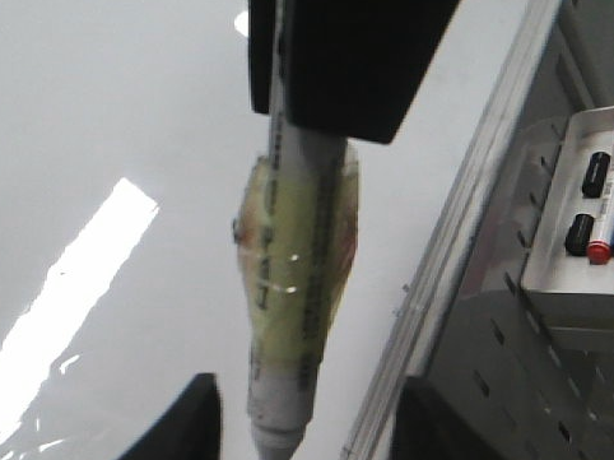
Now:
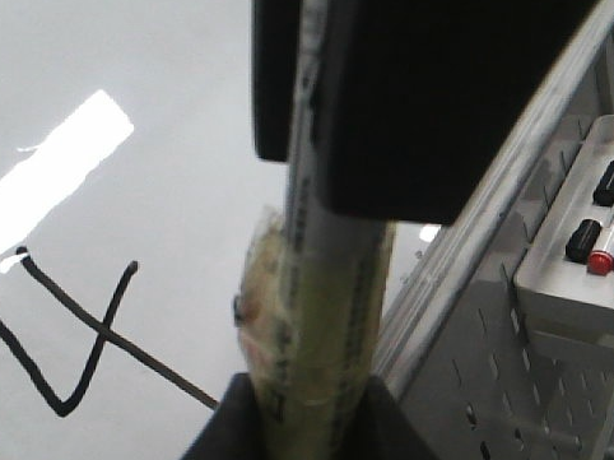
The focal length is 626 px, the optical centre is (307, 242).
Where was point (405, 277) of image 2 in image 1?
[397, 310]
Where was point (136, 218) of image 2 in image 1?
[162, 307]
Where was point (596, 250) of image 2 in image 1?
[593, 241]
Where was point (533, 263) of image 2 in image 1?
[536, 265]
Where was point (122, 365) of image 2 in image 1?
hidden
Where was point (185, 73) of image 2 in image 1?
[181, 176]
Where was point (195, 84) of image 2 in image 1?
[191, 184]
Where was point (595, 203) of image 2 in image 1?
[585, 196]
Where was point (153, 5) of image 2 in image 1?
[145, 126]
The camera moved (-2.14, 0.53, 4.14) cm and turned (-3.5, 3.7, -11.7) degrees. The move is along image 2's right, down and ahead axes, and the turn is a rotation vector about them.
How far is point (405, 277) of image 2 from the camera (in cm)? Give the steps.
In image 1: (397, 310)
Lens distortion: small
Without the rotation = (397, 310) rotated by (3.5, -3.7, 11.7) degrees = (344, 284)
Shift in x = 344 - 405 = -61 px
Pixels from centre = 344 - 307 = 37 px
Depth = (focal length * move right - pixels from centre * move ahead) / shift = (626 * (-2.14) - 37 * 4.14) / (-61) = (-1339.64 - 153.18) / (-61) = -1492.82 / (-61) = 24.5 cm
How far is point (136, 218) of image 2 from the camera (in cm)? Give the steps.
In image 1: (162, 307)
Lens distortion: small
Without the rotation = (162, 307) rotated by (3.5, -3.7, 11.7) degrees = (113, 234)
Shift in x = 113 - 136 = -23 px
Pixels from centre = 113 - 307 = -194 px
Depth = (focal length * move right - pixels from centre * move ahead) / shift = (626 * (-2.14) - (-194) * 4.14) / (-23) = (-1339.64 - (-803.16)) / (-23) = -536.48 / (-23) = 23.3 cm
